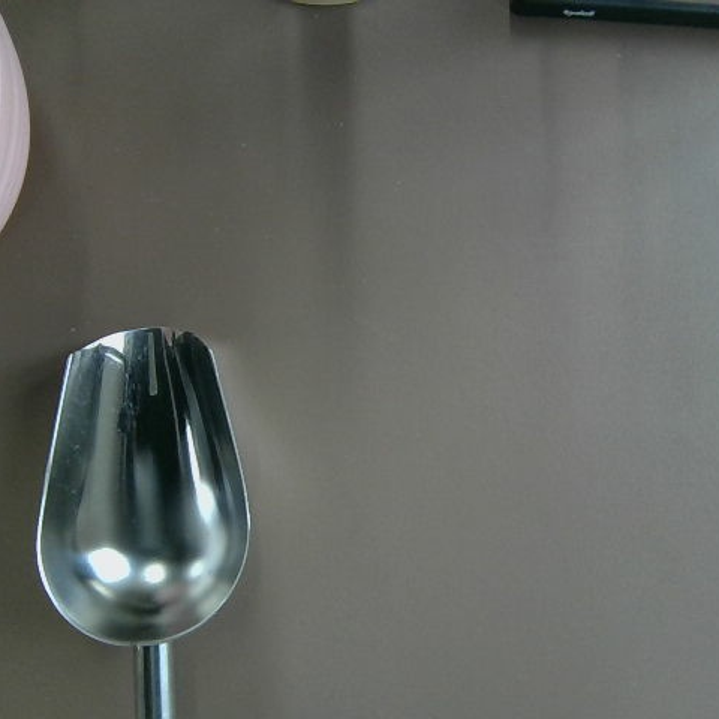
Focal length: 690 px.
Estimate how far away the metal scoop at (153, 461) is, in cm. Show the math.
Actual span ≈ 15.2 cm
Edges: (126, 644), (174, 331)
Span in the image = sqrt((174 - 126)^2 + (644 - 331)^2) = 317 px
Distance = focal length * actual span / span in the image = 690 * 15.2 / 317 = 33.1 cm
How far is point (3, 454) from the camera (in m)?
0.362
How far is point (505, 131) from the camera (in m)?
0.372
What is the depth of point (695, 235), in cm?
37.9
